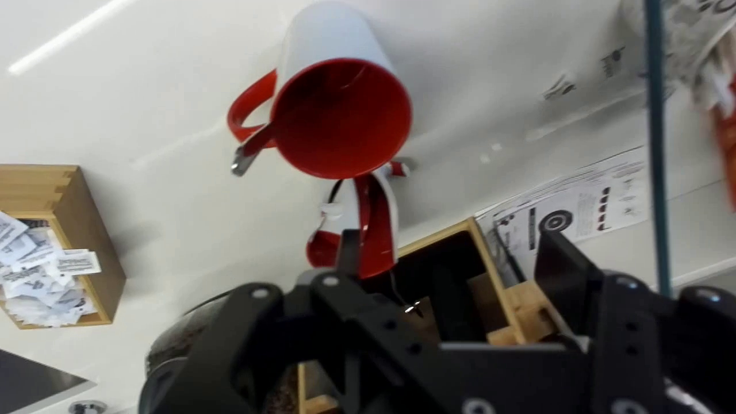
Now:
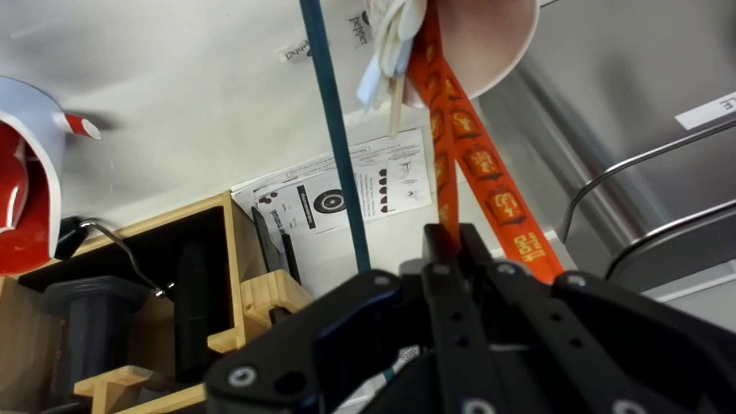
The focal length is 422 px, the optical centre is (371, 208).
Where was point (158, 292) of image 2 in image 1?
[408, 308]
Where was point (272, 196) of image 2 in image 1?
[510, 219]
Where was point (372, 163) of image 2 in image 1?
[597, 182]
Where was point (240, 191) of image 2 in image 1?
[482, 216]
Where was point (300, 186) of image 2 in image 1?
[532, 208]
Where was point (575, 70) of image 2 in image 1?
out of view
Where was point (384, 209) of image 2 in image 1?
[600, 227]
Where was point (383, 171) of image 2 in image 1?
[606, 190]
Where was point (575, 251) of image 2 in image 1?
out of view
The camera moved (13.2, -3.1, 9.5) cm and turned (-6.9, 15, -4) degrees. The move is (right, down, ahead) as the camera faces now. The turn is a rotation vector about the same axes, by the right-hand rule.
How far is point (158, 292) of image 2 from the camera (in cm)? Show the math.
Match in image 1: (408, 308)
Lens distortion: small
Corrected for the turn = (408, 308) rotated by (6.9, -15, 4) degrees = (292, 255)
Disparity in x = 292 - 158 = 134 px
Pixels from centre = 292 - 371 = -79 px
Depth = (focal length * move right - pixels from centre * move ahead) / disparity = (422 * 13.2 - (-79) * 9.5) / 134 = (5570.4 - (-750.5)) / 134 = 6320.9 / 134 = 47.2 cm
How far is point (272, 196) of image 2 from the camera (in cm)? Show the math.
Match in image 1: (510, 219)
Lens distortion: small
Corrected for the turn = (510, 219) rotated by (6.9, -15, 4) degrees = (396, 174)
Disparity in x = 396 - 272 = 124 px
Pixels from centre = 396 - 371 = 25 px
Depth = (focal length * move right - pixels from centre * move ahead) / disparity = (422 * 13.2 - 25 * 9.5) / 124 = (5570.4 - 237.5) / 124 = 5332.9 / 124 = 43.0 cm
